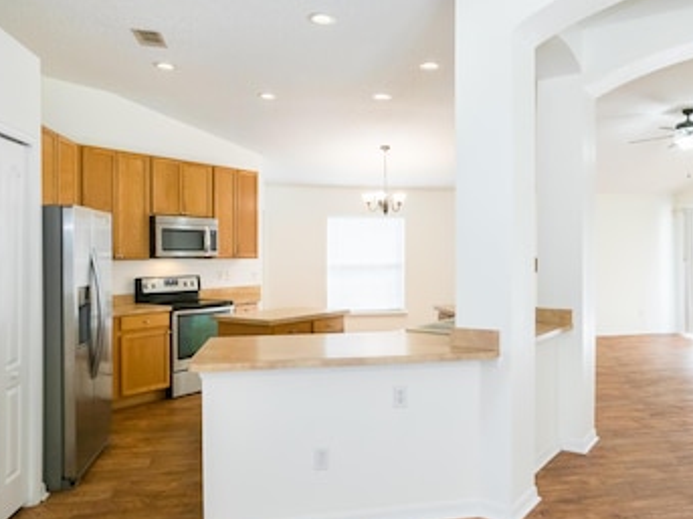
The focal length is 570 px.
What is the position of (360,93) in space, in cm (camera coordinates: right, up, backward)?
(16, 151, -510)

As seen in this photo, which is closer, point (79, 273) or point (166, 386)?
point (79, 273)

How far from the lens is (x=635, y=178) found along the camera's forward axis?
835 centimetres

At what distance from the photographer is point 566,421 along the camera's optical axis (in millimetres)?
3885

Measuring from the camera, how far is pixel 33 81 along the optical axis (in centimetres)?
339

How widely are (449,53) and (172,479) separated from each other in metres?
3.39

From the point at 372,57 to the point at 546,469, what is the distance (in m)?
3.11

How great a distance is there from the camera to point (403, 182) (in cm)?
891

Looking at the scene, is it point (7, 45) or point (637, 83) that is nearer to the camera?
point (7, 45)

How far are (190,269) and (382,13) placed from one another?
405cm

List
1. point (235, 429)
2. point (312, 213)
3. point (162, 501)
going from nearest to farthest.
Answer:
point (235, 429) < point (162, 501) < point (312, 213)

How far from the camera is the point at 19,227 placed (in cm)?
337

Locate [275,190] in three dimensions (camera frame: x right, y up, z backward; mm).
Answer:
(-999, 1056, -8758)

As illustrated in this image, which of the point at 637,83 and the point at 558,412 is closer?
the point at 558,412

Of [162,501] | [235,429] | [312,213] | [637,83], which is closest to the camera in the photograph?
[235,429]

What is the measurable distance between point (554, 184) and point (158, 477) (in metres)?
3.23

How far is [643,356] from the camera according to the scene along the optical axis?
725cm

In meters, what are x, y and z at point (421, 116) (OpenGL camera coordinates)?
(0.80, 1.49, -5.76)

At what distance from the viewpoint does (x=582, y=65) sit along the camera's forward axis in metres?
3.73

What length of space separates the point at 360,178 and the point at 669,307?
577cm

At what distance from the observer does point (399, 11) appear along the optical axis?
11.1ft

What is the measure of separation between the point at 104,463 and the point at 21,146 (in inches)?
82.7

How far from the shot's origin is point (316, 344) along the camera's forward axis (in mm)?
3169
